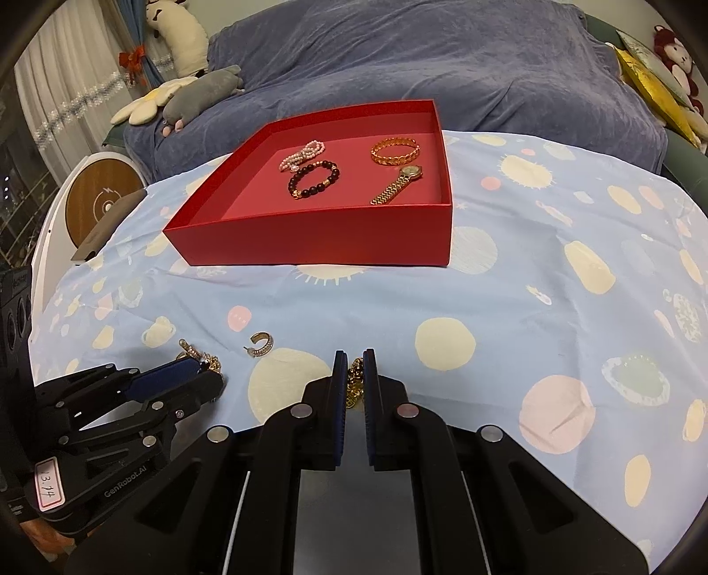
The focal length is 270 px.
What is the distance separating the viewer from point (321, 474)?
11.3cm

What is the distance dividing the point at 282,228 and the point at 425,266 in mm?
98

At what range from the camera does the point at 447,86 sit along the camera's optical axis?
56.9 centimetres

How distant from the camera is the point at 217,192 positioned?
26.5cm

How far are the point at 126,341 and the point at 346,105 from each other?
772 mm

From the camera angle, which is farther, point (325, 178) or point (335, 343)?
point (325, 178)

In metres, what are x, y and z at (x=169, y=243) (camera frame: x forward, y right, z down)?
(0.277, -0.226, -0.053)

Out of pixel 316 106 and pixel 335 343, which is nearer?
pixel 335 343

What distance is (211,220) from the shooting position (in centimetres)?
26.2

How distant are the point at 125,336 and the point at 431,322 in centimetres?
27.1

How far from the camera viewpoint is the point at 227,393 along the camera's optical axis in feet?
0.489

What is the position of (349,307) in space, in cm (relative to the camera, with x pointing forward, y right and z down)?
(17.1, -0.3, 1.3)

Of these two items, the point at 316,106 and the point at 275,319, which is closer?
the point at 275,319

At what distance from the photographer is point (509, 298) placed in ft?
0.501

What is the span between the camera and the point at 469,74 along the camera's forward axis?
574mm

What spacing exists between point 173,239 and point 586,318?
331 mm

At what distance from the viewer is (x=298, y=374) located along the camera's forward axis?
15.0cm
